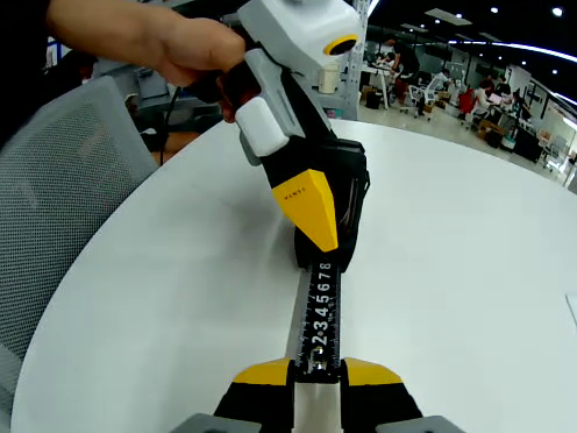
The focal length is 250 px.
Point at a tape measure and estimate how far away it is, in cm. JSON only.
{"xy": [318, 357], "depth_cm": 12.0}
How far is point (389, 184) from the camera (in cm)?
30.6
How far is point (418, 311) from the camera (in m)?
0.174
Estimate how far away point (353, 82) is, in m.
0.803
